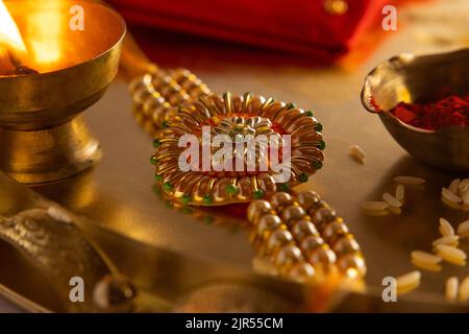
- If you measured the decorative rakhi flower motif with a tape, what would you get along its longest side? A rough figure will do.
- Estimated 4 cm.
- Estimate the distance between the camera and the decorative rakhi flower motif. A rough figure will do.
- Looks like 27 cm.
